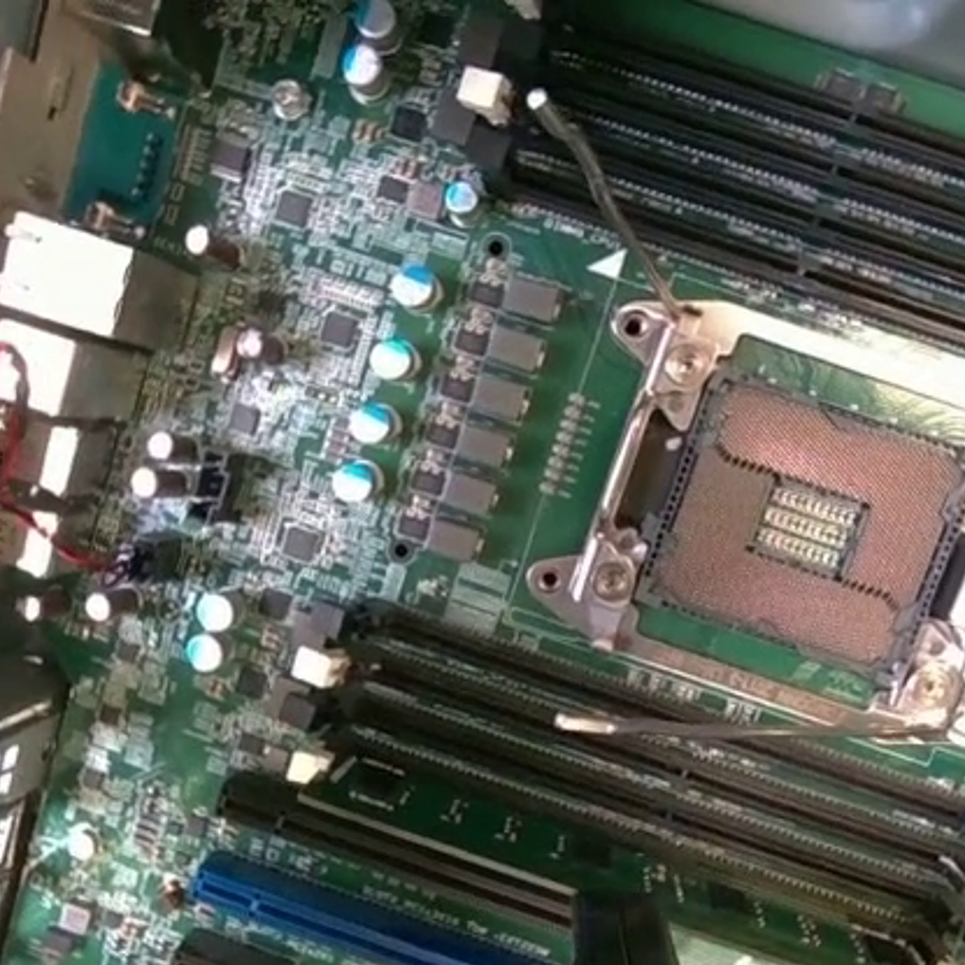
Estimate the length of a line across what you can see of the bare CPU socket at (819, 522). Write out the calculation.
Actual size ≈ 7.9 cm
Edge pixels: (759, 698), (882, 342)
Apparent size = sqrt((882 - 759)^2 + (698 - 342)^2) = 377 px
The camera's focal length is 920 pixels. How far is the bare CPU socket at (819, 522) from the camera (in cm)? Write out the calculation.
Distance from the camera = focal length * actual size / apparent size = 920 * 7.9 / 377 = 19.3 cm
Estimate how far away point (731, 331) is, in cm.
18.8
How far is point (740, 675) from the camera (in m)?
0.197
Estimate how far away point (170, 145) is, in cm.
19.1
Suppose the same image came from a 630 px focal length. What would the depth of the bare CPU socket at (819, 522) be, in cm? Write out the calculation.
Distance from the camera = focal length * actual size / apparent size = 630 * 7.9 / 377 = 13.2 cm
